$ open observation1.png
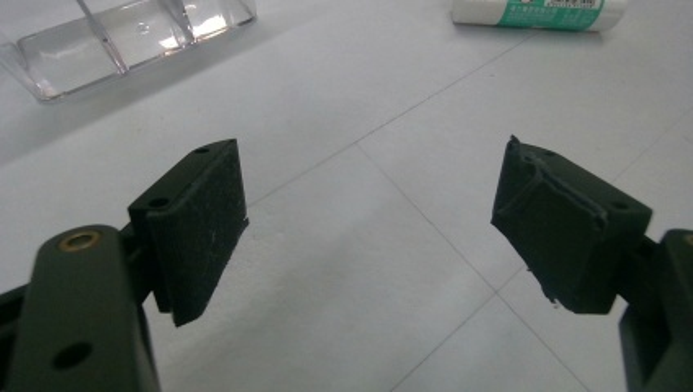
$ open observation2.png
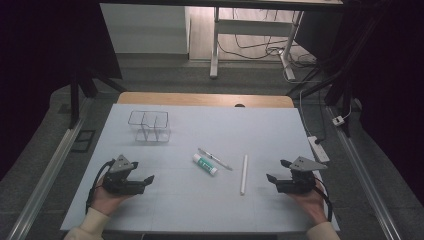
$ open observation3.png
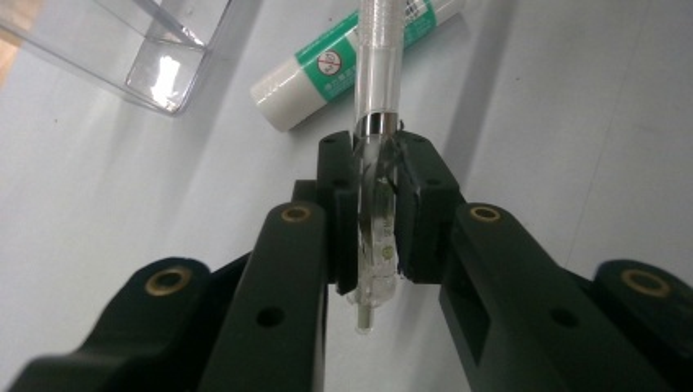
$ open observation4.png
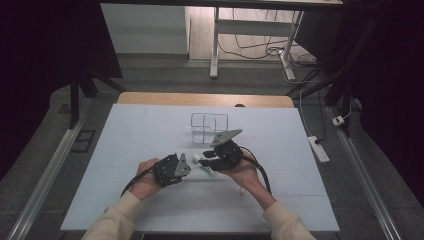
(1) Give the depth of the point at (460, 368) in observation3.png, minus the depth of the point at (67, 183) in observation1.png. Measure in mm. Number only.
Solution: -32
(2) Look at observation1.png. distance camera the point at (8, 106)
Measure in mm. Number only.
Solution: 179
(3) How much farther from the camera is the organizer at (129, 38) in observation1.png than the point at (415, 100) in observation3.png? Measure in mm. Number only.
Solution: 51
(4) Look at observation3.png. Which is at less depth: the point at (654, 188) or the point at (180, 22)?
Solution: point at (654, 188)
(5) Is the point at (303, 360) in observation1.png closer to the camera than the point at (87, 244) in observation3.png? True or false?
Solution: true
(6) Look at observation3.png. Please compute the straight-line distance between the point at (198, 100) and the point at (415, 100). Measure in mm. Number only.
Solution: 122
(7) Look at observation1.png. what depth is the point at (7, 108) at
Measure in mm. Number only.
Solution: 178
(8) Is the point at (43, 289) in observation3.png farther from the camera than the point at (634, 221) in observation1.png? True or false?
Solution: true
